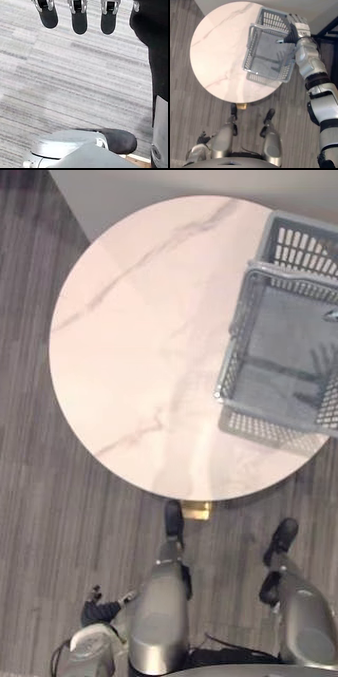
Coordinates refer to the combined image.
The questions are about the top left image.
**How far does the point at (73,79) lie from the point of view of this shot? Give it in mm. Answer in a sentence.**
The estimated depth of the point at (73,79) from the camera is 589 millimetres.

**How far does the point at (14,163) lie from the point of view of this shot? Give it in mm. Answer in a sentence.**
The estimated depth of the point at (14,163) from the camera is 542 millimetres.

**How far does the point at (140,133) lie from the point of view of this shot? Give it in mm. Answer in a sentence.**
The estimated depth of the point at (140,133) from the camera is 538 millimetres.

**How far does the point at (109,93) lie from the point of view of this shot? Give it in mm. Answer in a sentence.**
The estimated depth of the point at (109,93) from the camera is 571 millimetres.

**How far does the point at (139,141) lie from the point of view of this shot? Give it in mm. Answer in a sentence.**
The estimated depth of the point at (139,141) from the camera is 534 millimetres.

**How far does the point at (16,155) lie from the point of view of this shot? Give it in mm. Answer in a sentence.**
The estimated depth of the point at (16,155) from the camera is 547 millimetres.

